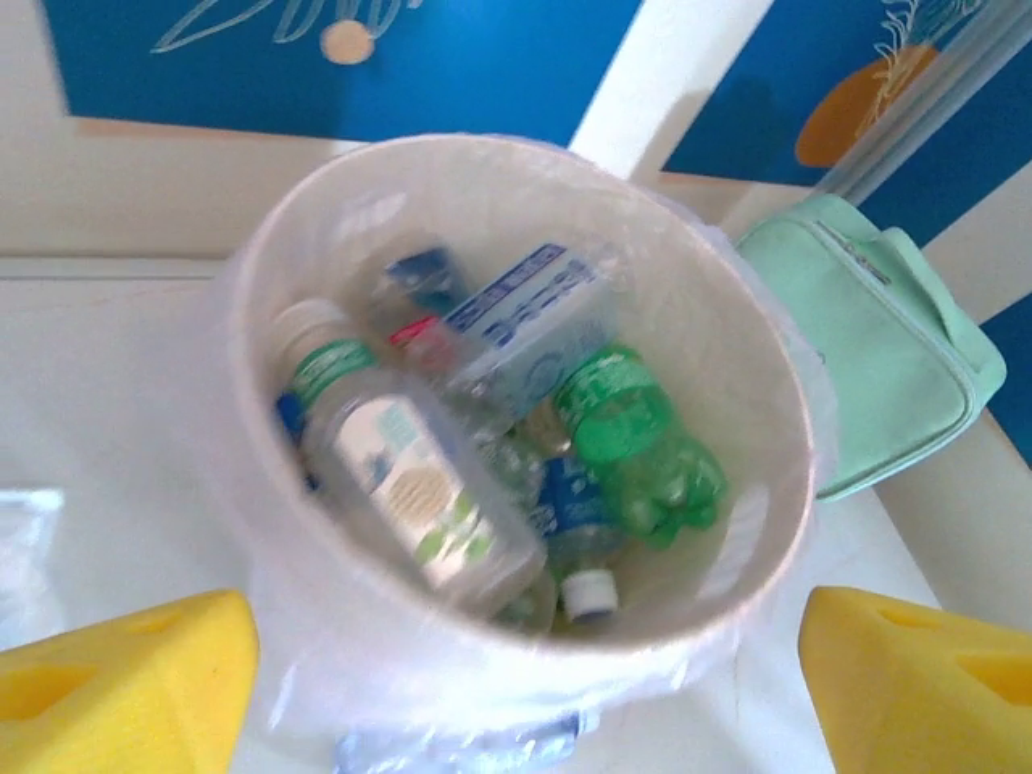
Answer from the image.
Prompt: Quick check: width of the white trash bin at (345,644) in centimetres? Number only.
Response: 27.0

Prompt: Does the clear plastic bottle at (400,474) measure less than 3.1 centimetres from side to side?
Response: No.

